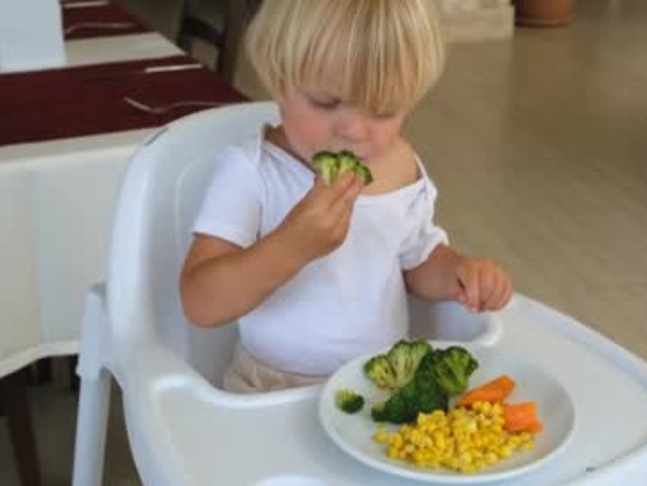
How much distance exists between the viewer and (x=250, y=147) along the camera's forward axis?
1.06m

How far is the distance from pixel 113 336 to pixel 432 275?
1.09 feet

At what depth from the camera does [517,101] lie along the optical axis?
4.29 metres

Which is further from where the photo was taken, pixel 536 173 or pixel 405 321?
pixel 536 173

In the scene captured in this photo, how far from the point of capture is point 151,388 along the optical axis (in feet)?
2.96

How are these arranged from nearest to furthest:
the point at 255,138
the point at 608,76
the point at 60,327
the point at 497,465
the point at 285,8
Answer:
1. the point at 497,465
2. the point at 285,8
3. the point at 255,138
4. the point at 60,327
5. the point at 608,76

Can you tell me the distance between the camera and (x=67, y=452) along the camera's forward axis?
1.97m

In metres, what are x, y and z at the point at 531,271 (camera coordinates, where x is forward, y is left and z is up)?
(2.76, -0.55, -0.08)

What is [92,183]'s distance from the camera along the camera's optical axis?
56.6 inches

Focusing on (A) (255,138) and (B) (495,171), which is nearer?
(A) (255,138)

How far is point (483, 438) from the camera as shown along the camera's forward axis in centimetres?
77

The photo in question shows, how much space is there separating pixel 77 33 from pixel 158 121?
61 centimetres

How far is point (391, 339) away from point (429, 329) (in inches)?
2.7

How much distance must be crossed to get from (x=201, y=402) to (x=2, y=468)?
121 centimetres

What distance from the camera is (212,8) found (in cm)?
250

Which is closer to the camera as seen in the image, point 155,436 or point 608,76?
point 155,436

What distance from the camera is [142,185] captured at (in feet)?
3.52

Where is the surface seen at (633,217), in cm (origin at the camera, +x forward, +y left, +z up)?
(312, -93, 7)

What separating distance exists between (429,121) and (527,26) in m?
1.91

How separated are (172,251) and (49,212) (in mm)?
387

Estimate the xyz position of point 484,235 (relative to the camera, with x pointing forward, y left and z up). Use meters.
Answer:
(2.98, -0.46, 0.02)

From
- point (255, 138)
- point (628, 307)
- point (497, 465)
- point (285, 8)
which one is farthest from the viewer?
point (628, 307)

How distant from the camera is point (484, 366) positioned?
907 millimetres
